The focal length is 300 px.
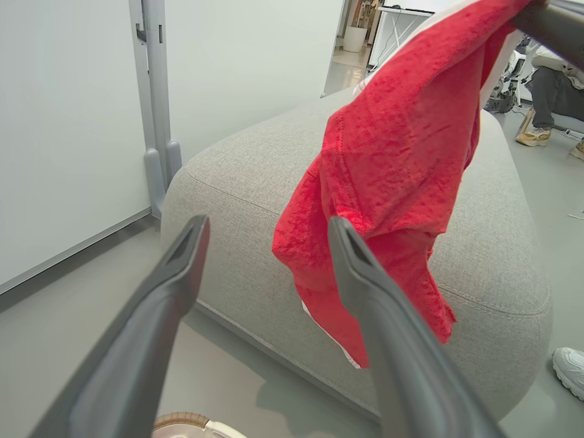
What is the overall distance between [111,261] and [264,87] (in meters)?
0.741

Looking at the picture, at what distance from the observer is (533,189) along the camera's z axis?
154.6 centimetres

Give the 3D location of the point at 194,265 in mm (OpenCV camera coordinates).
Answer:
(-27, 13, 80)

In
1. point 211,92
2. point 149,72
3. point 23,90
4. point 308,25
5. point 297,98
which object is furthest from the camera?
point 297,98

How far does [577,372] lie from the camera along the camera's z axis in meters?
0.649

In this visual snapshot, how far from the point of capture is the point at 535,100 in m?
1.852

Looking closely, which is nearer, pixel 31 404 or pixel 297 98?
pixel 31 404

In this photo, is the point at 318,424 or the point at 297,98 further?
the point at 297,98

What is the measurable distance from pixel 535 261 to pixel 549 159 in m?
2.083

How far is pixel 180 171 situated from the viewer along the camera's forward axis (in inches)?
18.48

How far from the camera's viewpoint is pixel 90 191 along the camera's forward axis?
0.586 m

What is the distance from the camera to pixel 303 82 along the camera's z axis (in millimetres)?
1240

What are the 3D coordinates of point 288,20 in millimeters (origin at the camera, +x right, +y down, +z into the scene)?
(-11, -673, 968)

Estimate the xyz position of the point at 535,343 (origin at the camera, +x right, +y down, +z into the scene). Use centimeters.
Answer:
(25.3, 13.0, 32.7)

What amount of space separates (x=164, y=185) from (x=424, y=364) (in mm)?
803

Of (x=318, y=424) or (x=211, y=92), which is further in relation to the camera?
(x=211, y=92)

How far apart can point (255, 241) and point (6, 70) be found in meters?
0.459

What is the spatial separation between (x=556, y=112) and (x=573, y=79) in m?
0.207

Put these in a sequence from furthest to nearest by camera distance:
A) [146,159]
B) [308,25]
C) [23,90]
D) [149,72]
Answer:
[308,25], [146,159], [149,72], [23,90]

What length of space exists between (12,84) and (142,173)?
12.50 inches

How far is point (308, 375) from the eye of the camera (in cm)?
47.5

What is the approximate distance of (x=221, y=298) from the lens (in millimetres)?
469

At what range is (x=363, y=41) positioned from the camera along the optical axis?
174.15 inches
